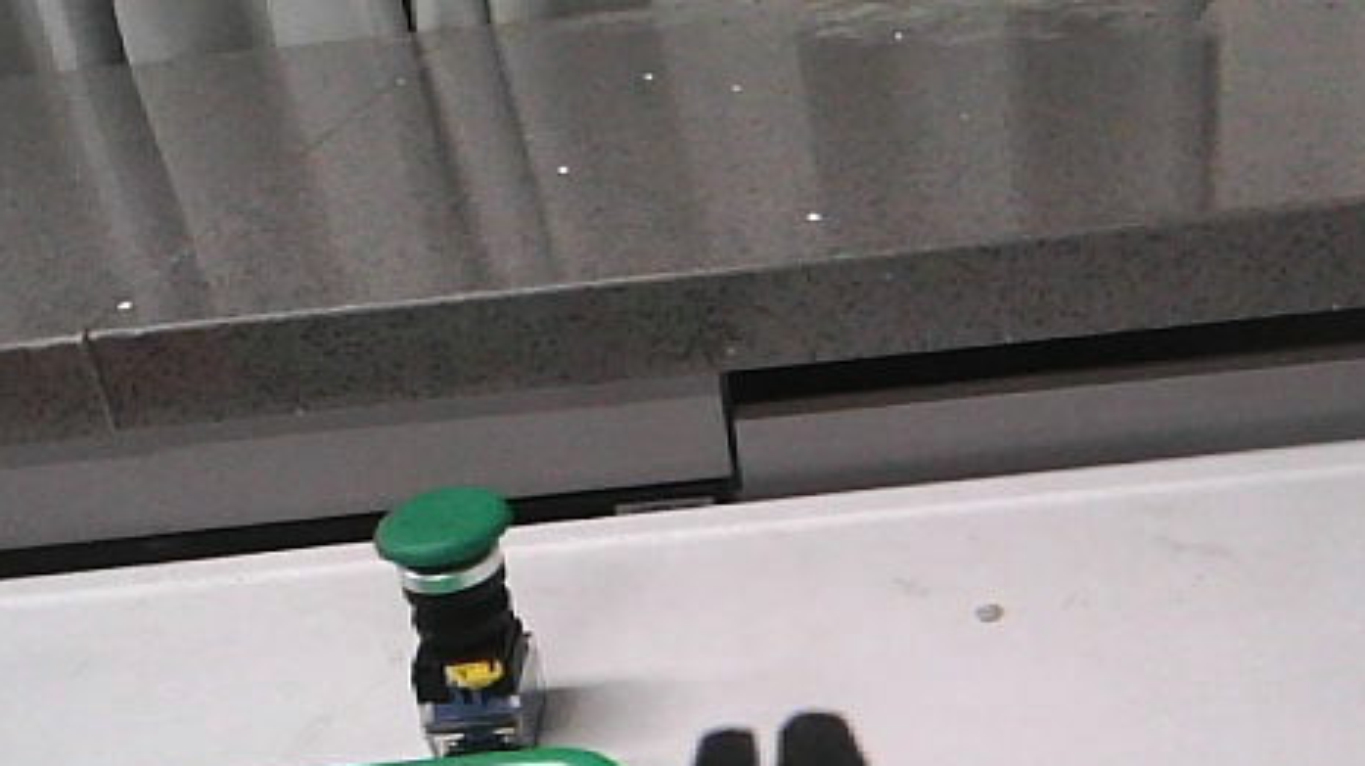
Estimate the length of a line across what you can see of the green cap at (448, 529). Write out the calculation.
Physical size ≈ 3.6 cm
Edges: (377, 529), (503, 529)
Size in the image = 503 - 377 = 126 px
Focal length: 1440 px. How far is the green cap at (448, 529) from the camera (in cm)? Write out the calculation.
Distance = focal length * physical size / size in the image = 1440 * 3.6 / 126 = 41.1 cm
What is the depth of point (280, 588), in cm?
54.1
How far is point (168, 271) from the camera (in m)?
0.59
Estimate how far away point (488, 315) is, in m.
0.52
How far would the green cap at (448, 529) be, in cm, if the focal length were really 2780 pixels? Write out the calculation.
Distance = focal length * physical size / size in the image = 2780 * 3.6 / 126 = 79.4 cm
